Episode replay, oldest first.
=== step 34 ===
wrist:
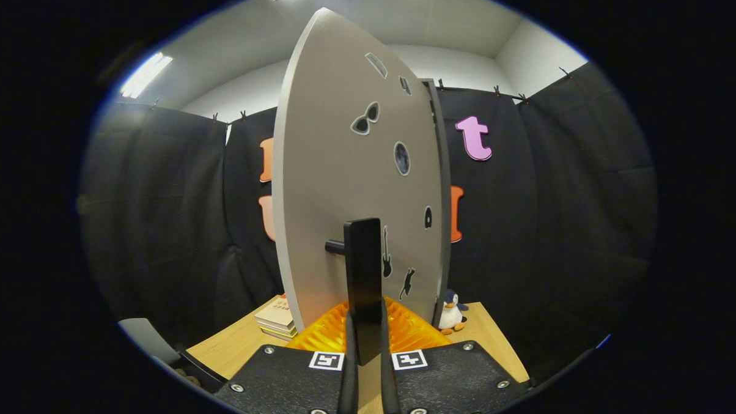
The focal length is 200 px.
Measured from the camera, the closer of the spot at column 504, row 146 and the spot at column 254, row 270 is the spot at column 504, row 146.
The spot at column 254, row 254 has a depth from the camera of 76.0 cm.
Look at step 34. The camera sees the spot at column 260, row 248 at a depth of 75.5 cm.
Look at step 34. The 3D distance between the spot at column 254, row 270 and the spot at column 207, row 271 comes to 23.9 cm.
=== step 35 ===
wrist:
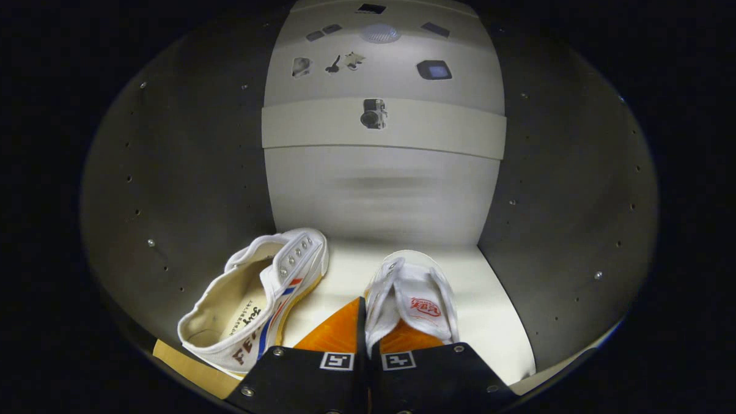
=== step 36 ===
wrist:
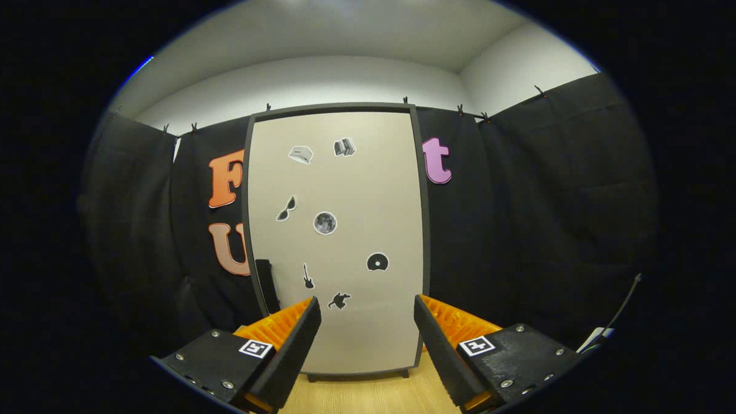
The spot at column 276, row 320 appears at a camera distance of 9.5 cm.
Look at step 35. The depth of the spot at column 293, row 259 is 16.4 cm.
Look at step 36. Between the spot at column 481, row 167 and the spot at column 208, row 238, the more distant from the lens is the spot at column 481, row 167.
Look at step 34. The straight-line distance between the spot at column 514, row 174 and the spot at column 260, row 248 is 108.8 cm.
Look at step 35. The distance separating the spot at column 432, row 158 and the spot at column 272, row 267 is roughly 22.4 cm.
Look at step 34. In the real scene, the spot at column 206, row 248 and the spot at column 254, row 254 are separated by 24.1 cm, point to point.
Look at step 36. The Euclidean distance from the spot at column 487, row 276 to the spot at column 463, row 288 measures 16.4 cm.
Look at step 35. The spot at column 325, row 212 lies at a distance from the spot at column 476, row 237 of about 23.9 cm.
